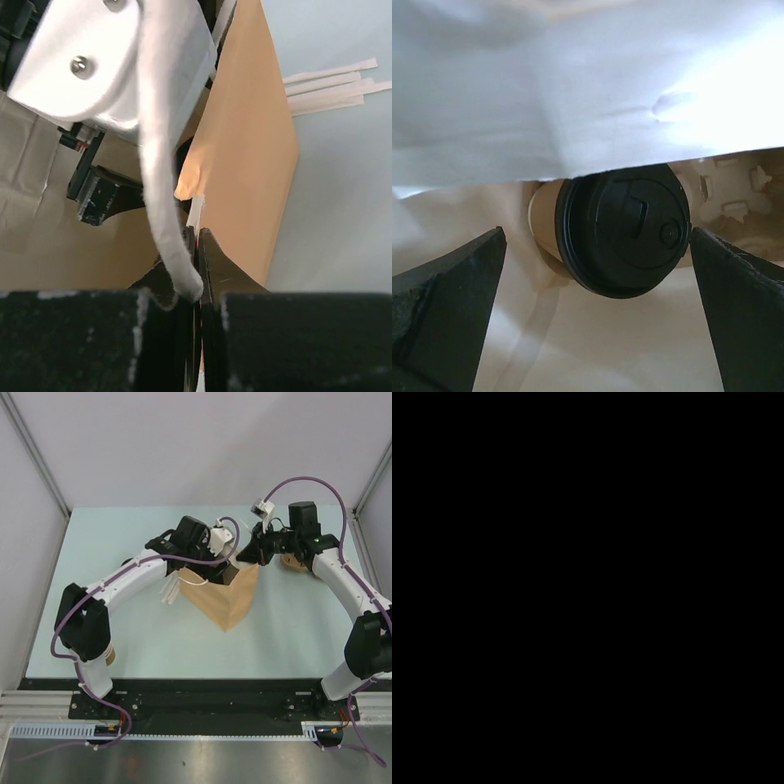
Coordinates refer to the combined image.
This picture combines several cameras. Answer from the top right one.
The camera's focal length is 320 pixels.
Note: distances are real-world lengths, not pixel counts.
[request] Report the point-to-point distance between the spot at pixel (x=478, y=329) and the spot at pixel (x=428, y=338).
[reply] 35 millimeters.
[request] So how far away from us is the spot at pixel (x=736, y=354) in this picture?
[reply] 99 millimeters.
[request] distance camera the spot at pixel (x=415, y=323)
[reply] 80 millimeters.
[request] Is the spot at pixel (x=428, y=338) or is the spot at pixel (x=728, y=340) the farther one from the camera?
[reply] The spot at pixel (x=728, y=340).
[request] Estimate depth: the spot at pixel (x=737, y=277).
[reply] 98 millimeters.
